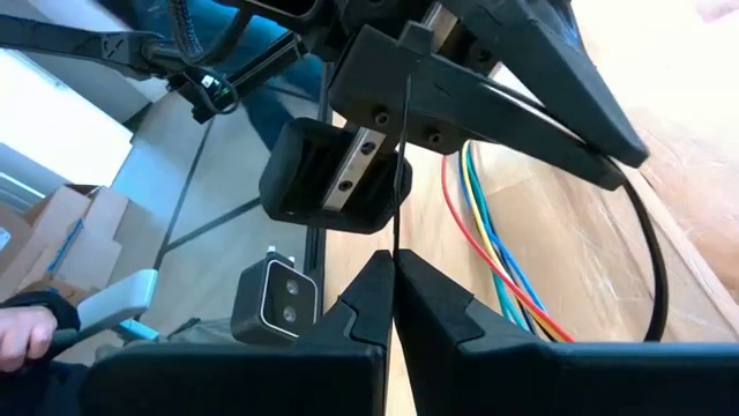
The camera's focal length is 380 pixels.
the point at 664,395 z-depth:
3.6 cm
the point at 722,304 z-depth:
14.0 cm
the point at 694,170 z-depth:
17.0 cm
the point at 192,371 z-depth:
3.4 cm
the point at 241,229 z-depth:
176.5 cm
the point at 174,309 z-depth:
170.3 cm
